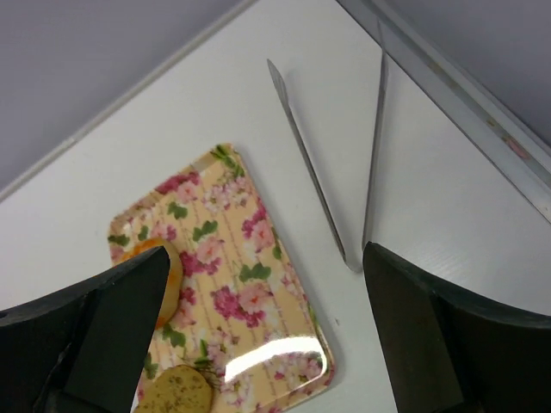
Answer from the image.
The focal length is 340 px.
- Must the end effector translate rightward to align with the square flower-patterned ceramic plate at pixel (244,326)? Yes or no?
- No
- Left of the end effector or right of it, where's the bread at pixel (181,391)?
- Left
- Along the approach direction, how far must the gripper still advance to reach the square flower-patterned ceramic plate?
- ~4.8 centimeters
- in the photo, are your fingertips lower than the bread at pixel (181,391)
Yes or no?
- No
